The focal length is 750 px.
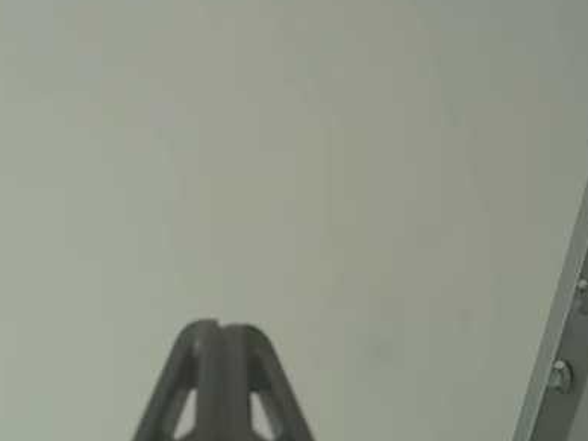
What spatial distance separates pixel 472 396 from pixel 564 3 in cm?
39.7

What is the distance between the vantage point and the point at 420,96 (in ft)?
2.170

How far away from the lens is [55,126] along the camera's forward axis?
0.604 metres

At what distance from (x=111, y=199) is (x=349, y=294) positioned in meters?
0.247

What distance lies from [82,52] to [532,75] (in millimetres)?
378

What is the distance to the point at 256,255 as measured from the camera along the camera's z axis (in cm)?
69.1

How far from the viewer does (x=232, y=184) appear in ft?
2.159

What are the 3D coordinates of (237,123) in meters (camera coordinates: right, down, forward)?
(-0.048, -0.081, 0.638)

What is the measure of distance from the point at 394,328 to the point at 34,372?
35.8cm

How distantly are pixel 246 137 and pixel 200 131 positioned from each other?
0.040 meters

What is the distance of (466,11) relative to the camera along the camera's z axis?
640mm

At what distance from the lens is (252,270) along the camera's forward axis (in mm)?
697

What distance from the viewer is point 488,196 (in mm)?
714

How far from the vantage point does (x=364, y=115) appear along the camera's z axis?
0.659m

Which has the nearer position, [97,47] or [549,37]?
[97,47]

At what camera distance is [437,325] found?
2.504 ft

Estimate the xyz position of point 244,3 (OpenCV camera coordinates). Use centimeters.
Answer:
(-4.0, -17.0, 60.1)

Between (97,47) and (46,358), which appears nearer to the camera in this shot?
(97,47)

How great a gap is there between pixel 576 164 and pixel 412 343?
0.226 m

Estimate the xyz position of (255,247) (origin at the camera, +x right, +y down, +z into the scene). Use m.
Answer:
(-0.036, 0.026, 0.687)
